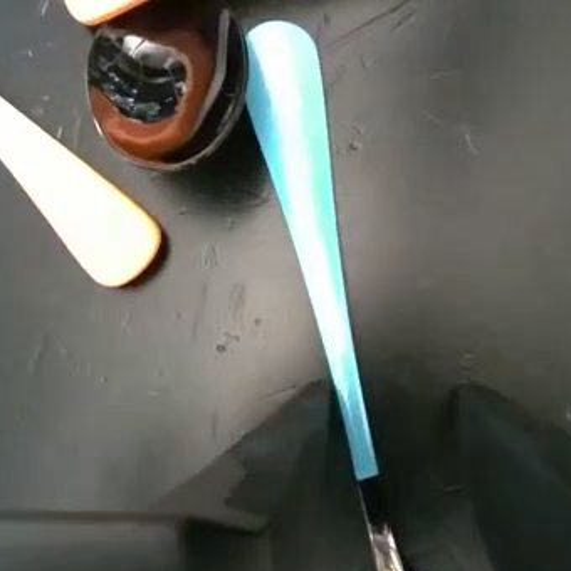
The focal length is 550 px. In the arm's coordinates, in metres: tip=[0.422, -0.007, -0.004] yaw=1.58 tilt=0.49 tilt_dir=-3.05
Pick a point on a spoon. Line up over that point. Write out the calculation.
Spoon: pixel (286, 86)
Going straight down, the gripper lands at: (390, 402)
Gap right in the picture ~ -0.019 m
Gap up in the picture ~ 0.061 m
Picture right, in the arm's axes = (cos(yaw), sin(yaw)) = (cos(1.58), sin(1.58)) = (-0.009, 1.000)
Picture up, in the arm's axes = (-sin(yaw), cos(yaw)) = (-1.000, -0.009)
Move = gap right * picture right + gap up * picture up = -0.019 * (-0.009, 1.000) + 0.061 * (-1.000, -0.009) = (-0.061, -0.020) m
New position = tip + move = (0.422, -0.007) + (-0.061, -0.020) = (0.361, -0.027) m
Distance to move = sqrt((-0.061)**2 + (-0.020)**2) = 0.064 m
Lined up before moving (within 0.02 m)? 0.064 >= 0.02, so no
